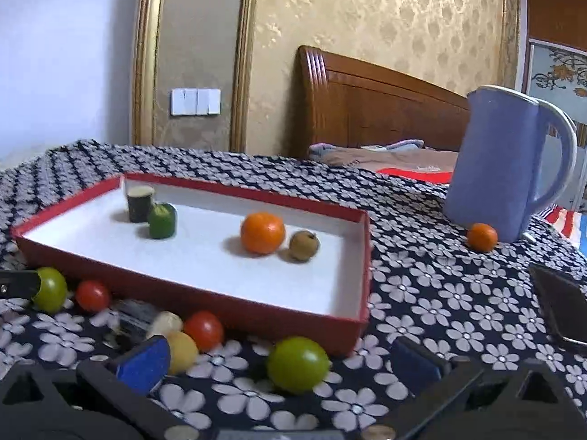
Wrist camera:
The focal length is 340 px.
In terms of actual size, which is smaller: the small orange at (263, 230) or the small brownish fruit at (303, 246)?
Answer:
The small brownish fruit
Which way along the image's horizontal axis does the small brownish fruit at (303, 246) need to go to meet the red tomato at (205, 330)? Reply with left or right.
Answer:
Left
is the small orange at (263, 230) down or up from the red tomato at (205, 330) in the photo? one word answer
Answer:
Up
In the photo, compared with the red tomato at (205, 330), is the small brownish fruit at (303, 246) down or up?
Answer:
Up
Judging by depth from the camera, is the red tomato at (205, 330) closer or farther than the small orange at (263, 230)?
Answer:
Closer
